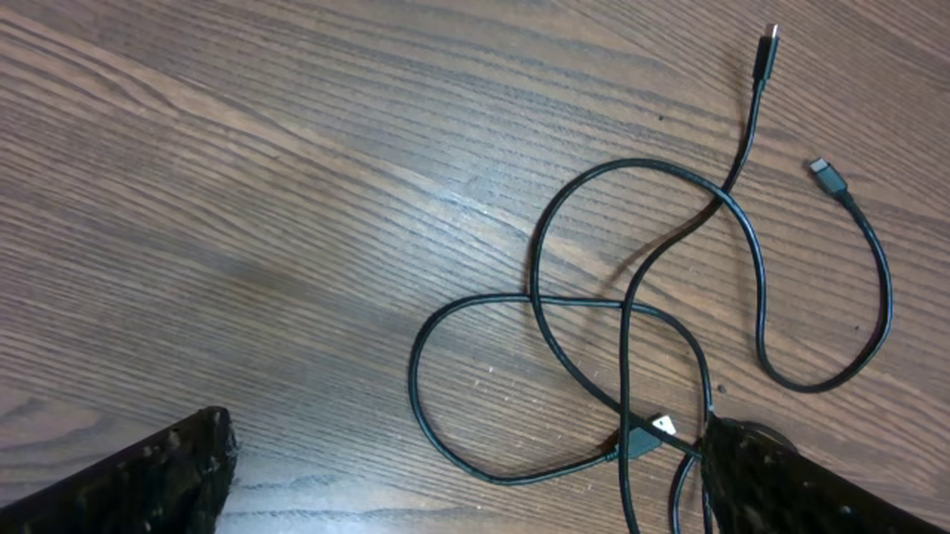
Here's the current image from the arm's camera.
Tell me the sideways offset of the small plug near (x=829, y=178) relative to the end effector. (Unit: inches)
9 inches to the right.
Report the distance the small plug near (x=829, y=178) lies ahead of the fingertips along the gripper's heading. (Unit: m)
0.24 metres.
